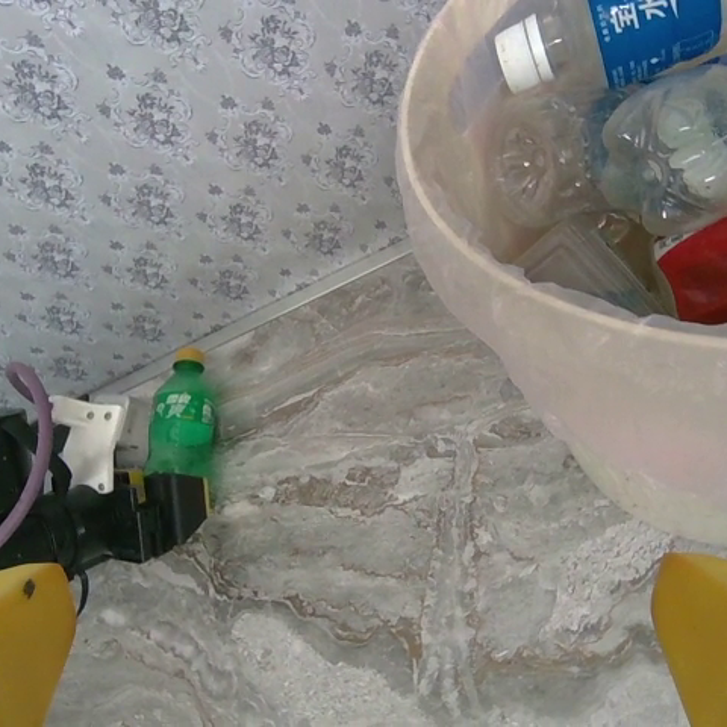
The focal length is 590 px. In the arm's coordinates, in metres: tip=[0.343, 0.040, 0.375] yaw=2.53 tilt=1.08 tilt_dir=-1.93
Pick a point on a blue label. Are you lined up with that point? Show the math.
Blue label: at (648, 37)
Going straight down, the gripper lands at: (607, 706)
Error right in the image: about 0.100 m
Error up in the image: about 0.229 m
Image right, in the arm's axes = (cos(yaw), sin(yaw)) = (cos(2.53), sin(2.53)) = (-0.819, 0.574)
Image up, in the arm's axes = (-sin(yaw), cos(yaw)) = (-0.574, -0.819)
Move = error right * image right + error up * image up = 0.100 * (-0.819, 0.574) + 0.229 * (-0.574, -0.819) = (-0.213, -0.130) m
Target = tip + move = (0.343, 0.040) + (-0.213, -0.130) = (0.130, -0.090) m
Distance to move = sqrt((-0.213)^2 + (-0.130)^2) = 0.250 m
Lined up (within 0.02 m)? 0.250 >= 0.02, so no
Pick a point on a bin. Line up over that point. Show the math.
Bin: at (703, 427)
Going straight down, the gripper lands at: (607, 706)
Error right in the image: about 0.067 m
Error up in the image: about 0.053 m
Image right, in the arm's axes = (cos(yaw), sin(yaw)) = (cos(2.53), sin(2.53)) = (-0.819, 0.574)
Image up, in the arm's axes = (-sin(yaw), cos(yaw)) = (-0.574, -0.819)
Move = error right * image right + error up * image up = 0.067 * (-0.819, 0.574) + 0.053 * (-0.574, -0.819) = (-0.085, -0.005) m
Target = tip + move = (0.343, 0.040) + (-0.085, -0.005) = (0.258, 0.035) m
Distance to move = sqrt((-0.085)^2 + (-0.005)^2) = 0.085 m
Lined up before moving (within 0.02 m)? 0.085 >= 0.02, so no
